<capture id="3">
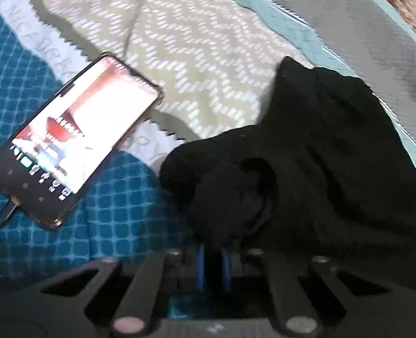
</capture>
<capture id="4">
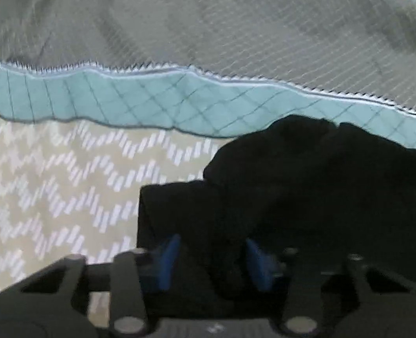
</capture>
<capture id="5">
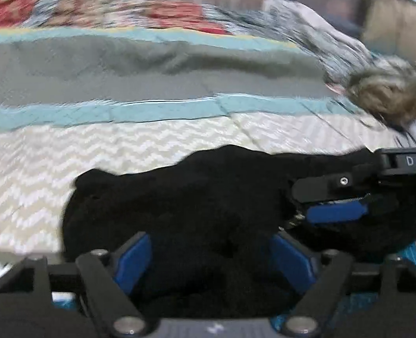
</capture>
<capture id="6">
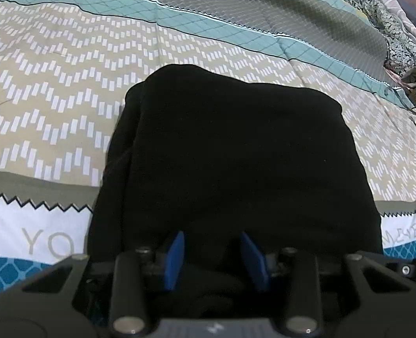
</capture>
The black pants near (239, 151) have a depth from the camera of 17.0cm.
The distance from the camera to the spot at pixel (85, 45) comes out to 26.8cm.
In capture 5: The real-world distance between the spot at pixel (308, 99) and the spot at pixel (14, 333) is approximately 77.7cm.
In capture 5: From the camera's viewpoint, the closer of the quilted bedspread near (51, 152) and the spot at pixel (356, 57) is the quilted bedspread near (51, 152).
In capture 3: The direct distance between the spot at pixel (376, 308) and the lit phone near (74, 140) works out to 21.8cm.
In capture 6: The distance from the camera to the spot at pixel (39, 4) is 28.7cm.
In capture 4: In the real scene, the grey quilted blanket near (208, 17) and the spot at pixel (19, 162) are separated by 28.7cm, point to point.
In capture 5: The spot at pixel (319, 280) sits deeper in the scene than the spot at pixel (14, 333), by 3.1cm.
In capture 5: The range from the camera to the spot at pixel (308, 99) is 72.5cm.
